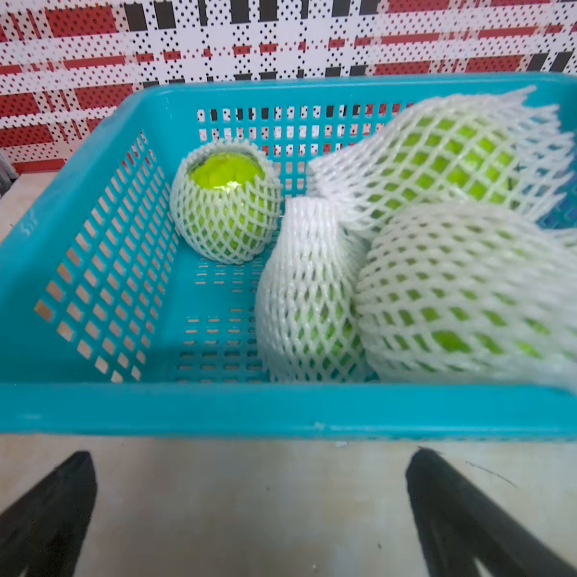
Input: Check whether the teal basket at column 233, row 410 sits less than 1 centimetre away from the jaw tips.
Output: nope
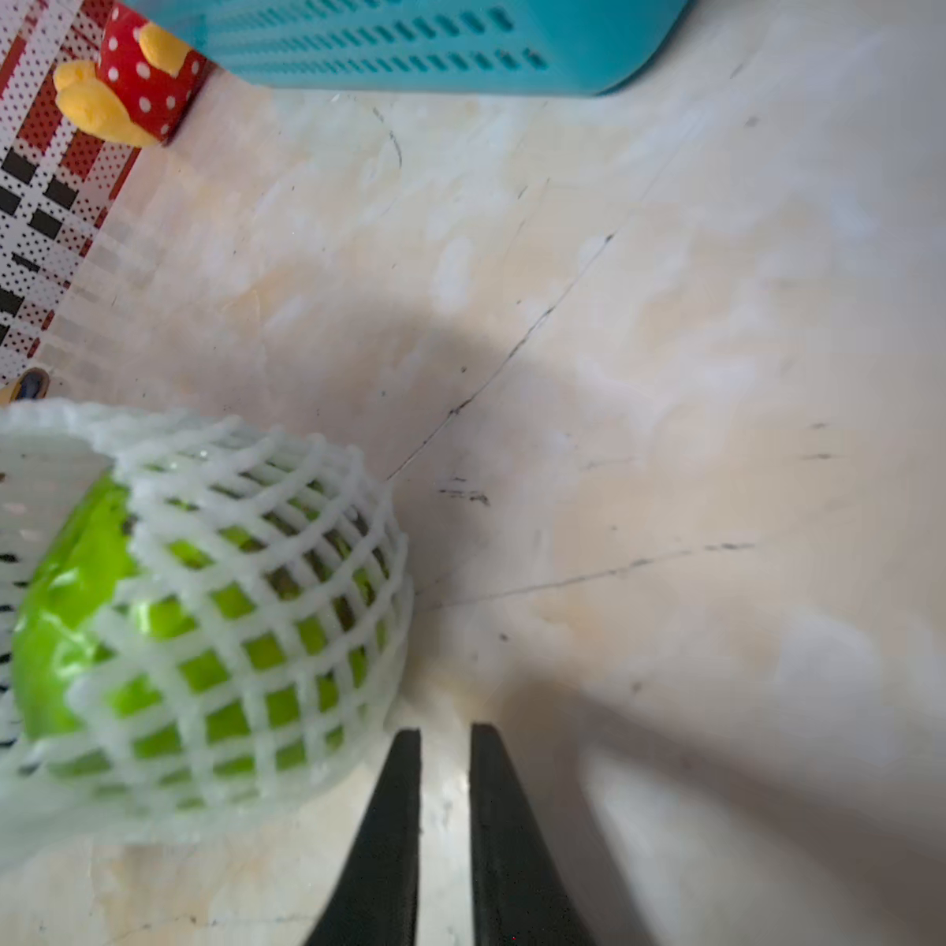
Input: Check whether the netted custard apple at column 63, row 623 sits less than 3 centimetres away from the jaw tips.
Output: nope
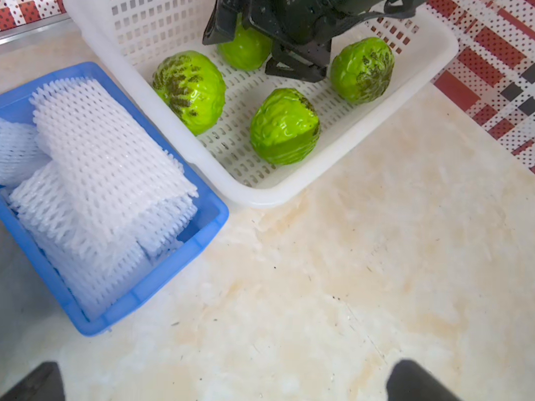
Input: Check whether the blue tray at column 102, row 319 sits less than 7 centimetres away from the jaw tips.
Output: nope
